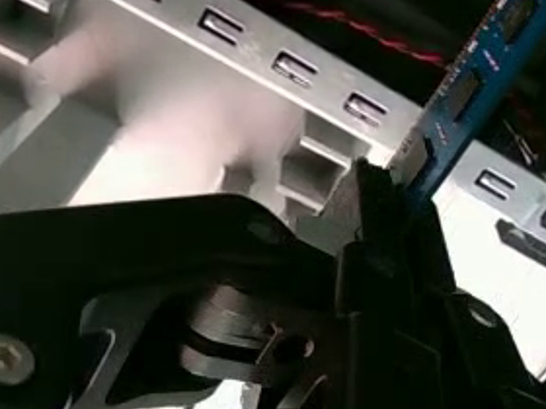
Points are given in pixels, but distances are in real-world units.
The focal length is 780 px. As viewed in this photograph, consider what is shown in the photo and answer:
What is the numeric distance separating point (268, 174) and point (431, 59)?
19.7 cm

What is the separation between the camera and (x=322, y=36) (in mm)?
213

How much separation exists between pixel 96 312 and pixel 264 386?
32 millimetres

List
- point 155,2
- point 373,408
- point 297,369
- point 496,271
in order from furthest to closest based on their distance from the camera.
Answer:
1. point 496,271
2. point 155,2
3. point 297,369
4. point 373,408

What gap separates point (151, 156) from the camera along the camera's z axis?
1.327 feet

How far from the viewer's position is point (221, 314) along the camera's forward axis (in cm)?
11.2

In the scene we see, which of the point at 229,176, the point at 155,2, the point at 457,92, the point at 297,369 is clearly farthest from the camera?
the point at 229,176

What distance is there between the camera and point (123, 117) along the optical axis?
39.7cm

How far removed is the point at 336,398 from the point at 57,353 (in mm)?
32

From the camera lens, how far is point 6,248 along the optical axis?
0.093 meters

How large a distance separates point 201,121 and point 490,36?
0.253 meters

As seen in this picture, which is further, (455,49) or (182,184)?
(182,184)

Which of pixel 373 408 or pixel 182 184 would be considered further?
pixel 182 184

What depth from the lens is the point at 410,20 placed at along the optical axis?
217 mm

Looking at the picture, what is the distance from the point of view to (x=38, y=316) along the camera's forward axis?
0.085m

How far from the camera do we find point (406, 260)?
141mm

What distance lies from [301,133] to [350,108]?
0.580 feet

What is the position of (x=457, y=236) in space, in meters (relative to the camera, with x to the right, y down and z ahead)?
(0.101, 0.018, 0.419)

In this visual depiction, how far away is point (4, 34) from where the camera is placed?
0.352 metres

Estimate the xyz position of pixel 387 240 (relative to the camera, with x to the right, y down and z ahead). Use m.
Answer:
(0.020, 0.006, 0.134)

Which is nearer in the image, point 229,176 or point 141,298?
point 141,298

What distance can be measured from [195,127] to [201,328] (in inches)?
11.45

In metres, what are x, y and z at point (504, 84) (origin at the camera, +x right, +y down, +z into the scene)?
(0.044, -0.023, 0.146)
